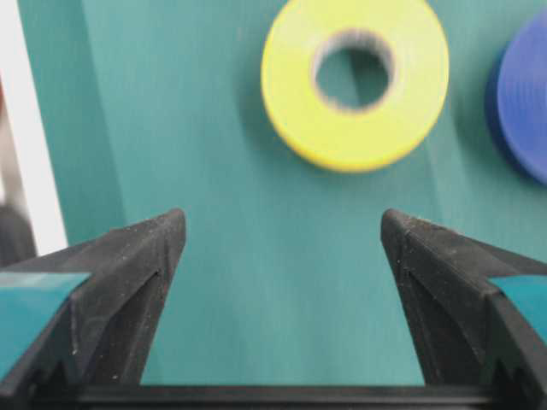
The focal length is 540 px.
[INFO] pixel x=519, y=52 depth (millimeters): 215
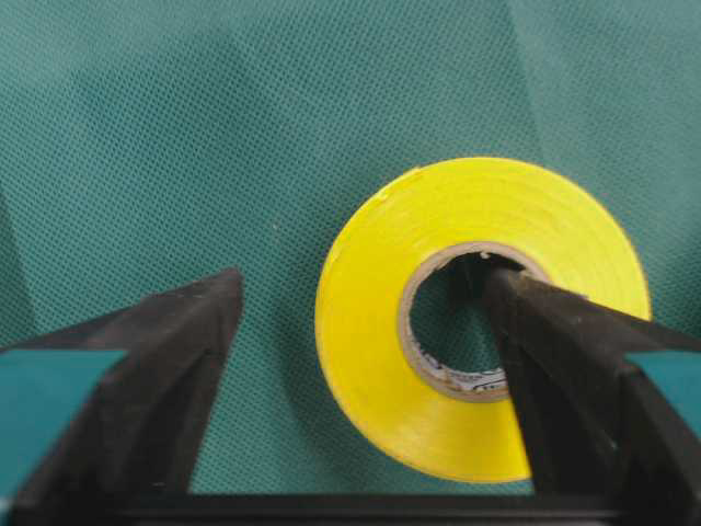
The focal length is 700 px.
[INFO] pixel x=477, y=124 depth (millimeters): 169
